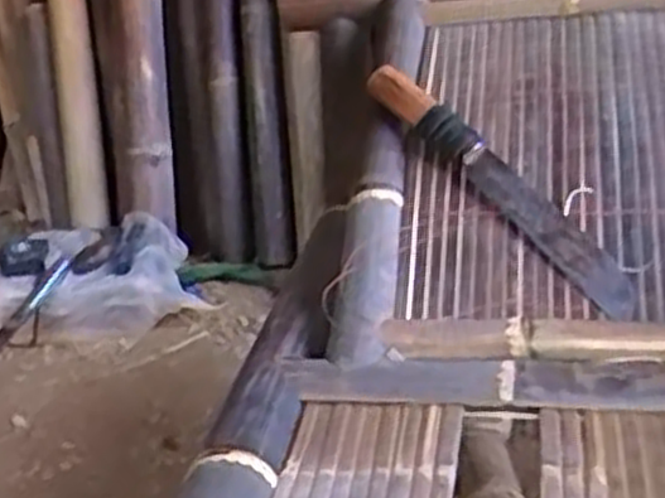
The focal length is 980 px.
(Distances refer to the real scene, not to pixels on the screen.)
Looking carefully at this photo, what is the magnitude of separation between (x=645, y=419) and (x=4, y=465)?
879mm

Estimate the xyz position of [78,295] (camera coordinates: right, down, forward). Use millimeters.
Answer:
(-415, 76, 1579)

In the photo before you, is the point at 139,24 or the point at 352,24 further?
the point at 139,24

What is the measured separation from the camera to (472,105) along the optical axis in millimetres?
989

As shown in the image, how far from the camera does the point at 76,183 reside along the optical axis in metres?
1.84

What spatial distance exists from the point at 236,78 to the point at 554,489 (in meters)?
1.25

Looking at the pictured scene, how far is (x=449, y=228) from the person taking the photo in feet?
3.00

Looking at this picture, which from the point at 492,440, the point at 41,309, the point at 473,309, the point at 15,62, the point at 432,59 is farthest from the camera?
the point at 15,62

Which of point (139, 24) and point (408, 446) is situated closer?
point (408, 446)

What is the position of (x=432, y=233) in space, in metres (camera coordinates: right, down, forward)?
(0.092, -0.014, 0.914)

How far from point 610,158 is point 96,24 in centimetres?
120.9

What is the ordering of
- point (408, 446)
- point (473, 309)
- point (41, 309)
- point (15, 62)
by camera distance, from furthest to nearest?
1. point (15, 62)
2. point (41, 309)
3. point (473, 309)
4. point (408, 446)

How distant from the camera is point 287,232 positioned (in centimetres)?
180.4

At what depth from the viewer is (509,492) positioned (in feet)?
3.79

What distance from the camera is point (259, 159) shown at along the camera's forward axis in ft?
5.93

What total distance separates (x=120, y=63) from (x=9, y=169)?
18.39 inches

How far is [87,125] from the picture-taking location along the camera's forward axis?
187.0cm

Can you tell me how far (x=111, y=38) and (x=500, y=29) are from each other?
3.220 feet

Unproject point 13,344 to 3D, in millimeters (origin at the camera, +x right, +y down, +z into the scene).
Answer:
(-521, 157, 1571)

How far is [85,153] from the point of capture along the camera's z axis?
185.7 cm

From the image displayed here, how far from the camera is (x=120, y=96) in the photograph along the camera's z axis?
5.984 feet

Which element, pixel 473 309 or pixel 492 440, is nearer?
pixel 473 309

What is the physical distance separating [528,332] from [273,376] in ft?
0.72
